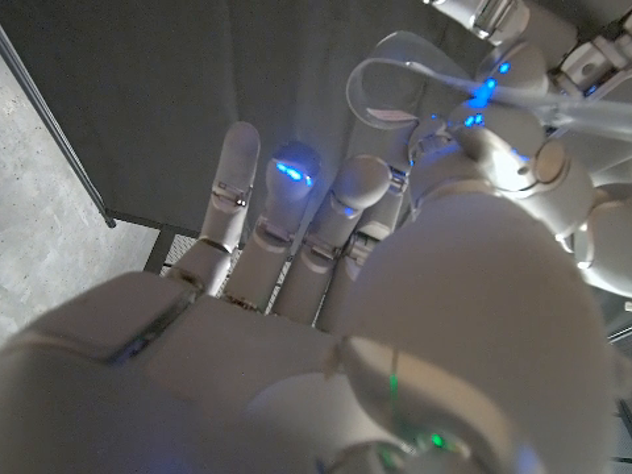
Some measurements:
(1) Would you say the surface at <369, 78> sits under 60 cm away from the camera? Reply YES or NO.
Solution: YES.
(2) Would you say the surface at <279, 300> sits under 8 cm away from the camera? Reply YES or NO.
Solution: NO.
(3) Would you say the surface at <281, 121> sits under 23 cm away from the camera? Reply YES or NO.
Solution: NO.
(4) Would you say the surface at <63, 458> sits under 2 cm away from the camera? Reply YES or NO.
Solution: NO.
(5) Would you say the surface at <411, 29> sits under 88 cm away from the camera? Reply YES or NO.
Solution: YES.
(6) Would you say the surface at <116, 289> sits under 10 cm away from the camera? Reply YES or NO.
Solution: YES.
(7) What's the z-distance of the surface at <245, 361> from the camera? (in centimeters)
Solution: 6.5 cm.
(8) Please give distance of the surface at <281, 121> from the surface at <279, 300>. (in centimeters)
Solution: 45.7 cm.
